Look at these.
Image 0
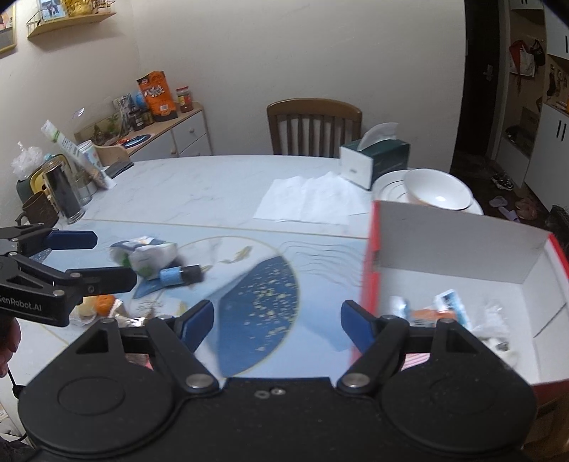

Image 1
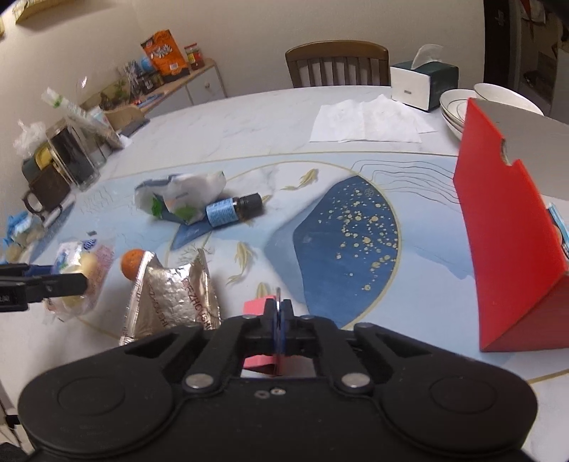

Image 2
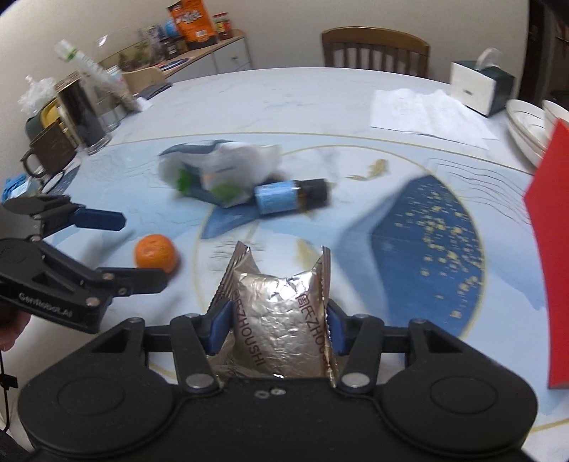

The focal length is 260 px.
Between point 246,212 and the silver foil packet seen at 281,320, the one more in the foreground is the silver foil packet seen at 281,320.
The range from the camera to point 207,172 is 20.6cm.
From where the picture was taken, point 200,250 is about 22.1cm away.
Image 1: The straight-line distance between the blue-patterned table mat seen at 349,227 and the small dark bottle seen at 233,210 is 12.1cm.
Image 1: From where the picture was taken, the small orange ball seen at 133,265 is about 25.0cm away.
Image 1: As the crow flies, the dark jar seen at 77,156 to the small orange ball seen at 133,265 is 42.3cm.
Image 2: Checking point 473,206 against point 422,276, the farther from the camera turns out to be point 473,206.
